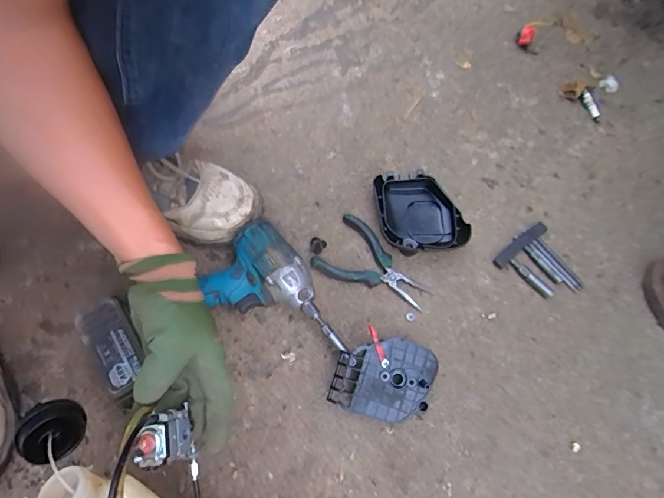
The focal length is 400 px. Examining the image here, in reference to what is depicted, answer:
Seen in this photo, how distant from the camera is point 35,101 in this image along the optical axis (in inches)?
11.48

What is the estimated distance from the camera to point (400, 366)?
443 mm

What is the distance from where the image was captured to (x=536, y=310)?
0.497 meters

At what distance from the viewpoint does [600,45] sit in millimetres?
658

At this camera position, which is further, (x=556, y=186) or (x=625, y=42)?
(x=625, y=42)

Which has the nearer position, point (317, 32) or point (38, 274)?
point (38, 274)

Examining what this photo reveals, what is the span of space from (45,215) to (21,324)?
0.157m

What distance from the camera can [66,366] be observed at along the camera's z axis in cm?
47.3

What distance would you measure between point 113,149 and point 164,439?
0.240m

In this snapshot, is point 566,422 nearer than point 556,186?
Yes

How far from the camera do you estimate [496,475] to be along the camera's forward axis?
42.6cm

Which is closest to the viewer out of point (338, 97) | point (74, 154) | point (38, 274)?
point (74, 154)

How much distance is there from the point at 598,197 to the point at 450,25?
38.4 centimetres

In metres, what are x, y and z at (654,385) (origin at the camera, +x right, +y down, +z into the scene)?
(0.371, 0.157, 0.456)

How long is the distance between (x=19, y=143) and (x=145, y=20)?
13.5 cm

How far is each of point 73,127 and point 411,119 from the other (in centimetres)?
45.9

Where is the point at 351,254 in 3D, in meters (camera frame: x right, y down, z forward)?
(0.026, 0.007, 0.534)

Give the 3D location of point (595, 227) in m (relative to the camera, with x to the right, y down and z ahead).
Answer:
(0.353, -0.029, 0.531)

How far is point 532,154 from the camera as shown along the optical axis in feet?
1.909

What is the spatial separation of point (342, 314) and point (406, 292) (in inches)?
3.35

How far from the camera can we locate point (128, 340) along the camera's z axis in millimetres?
417

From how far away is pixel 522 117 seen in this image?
61.0 centimetres

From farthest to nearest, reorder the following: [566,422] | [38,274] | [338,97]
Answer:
[338,97], [38,274], [566,422]
